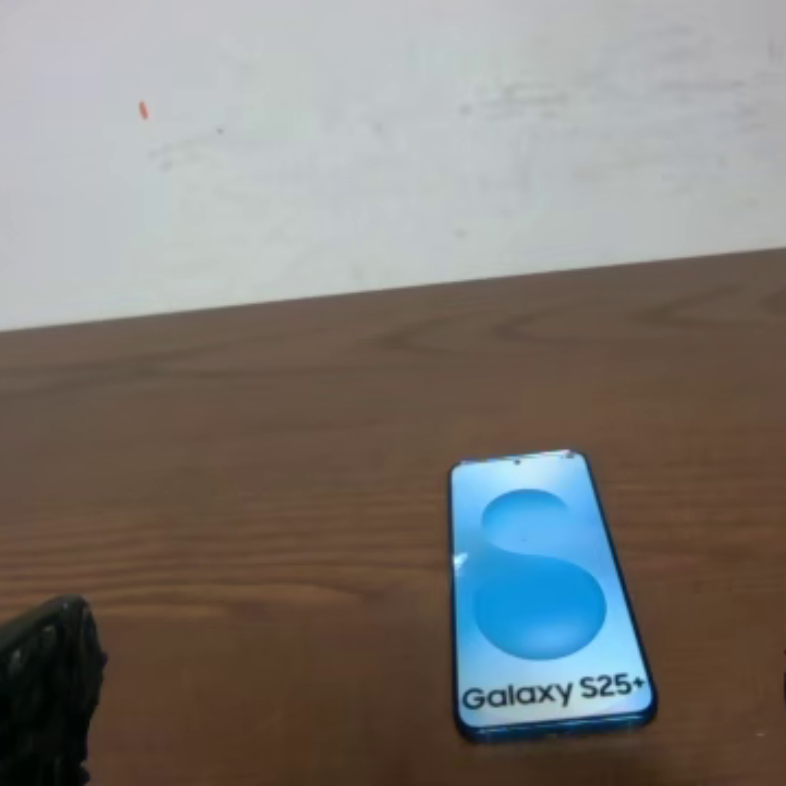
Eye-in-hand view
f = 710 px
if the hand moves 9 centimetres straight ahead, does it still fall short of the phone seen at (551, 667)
yes

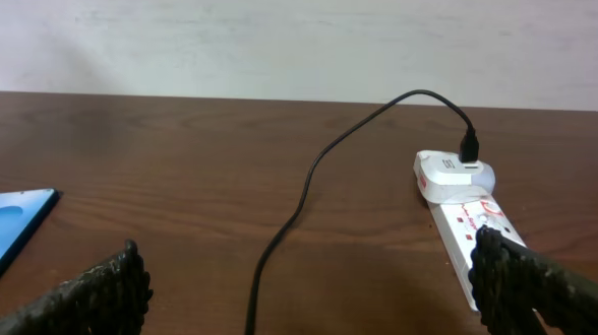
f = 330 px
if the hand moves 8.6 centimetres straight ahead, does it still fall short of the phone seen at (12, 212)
yes

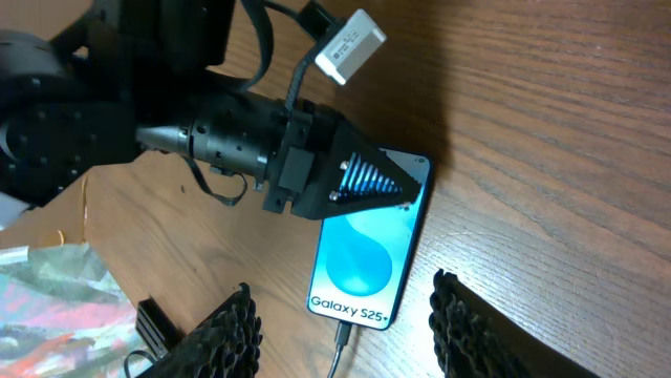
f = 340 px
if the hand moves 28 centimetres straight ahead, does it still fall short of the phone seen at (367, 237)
no

